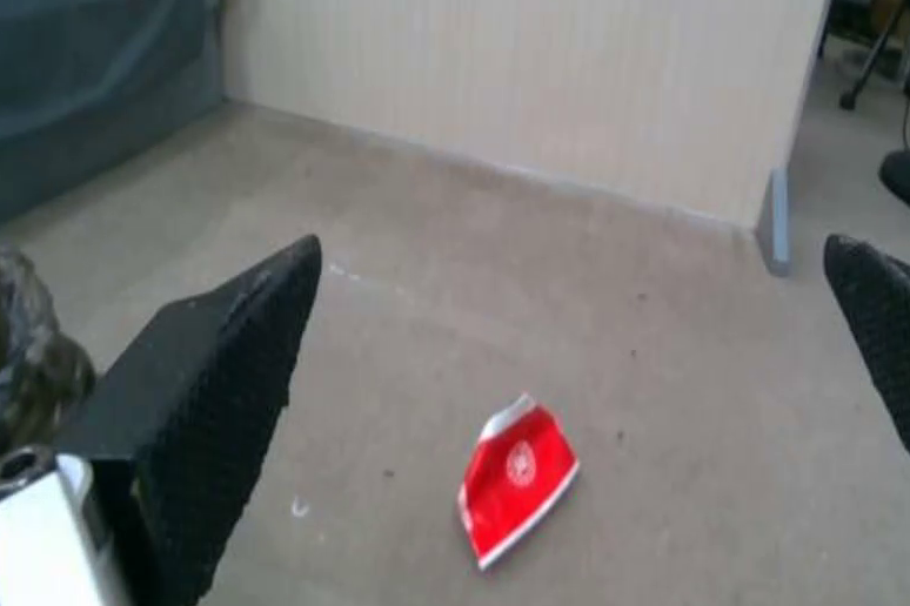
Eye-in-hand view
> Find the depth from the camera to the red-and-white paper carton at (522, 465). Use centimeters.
64.9 centimeters
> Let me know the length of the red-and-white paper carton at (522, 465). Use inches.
5.8 inches
